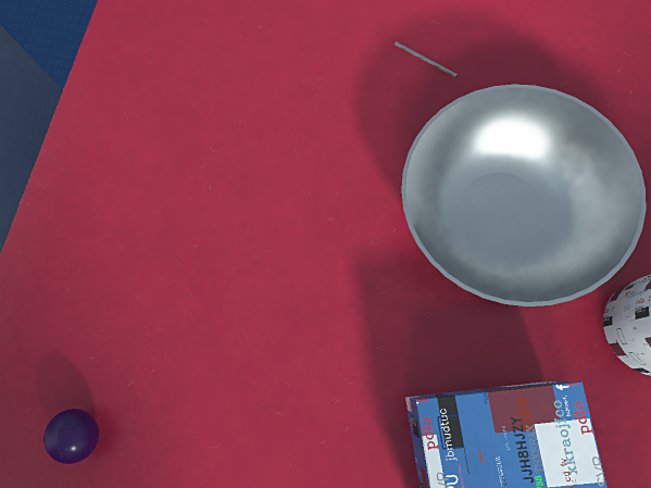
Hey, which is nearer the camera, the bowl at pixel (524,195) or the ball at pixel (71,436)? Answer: the ball
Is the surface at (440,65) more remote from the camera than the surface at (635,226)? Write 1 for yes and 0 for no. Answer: 1
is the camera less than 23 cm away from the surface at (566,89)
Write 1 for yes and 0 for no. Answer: 0
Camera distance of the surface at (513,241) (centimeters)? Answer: 46.2 cm
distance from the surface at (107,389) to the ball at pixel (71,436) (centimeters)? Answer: 5.1 cm
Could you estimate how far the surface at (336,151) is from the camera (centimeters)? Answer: 49.0 cm
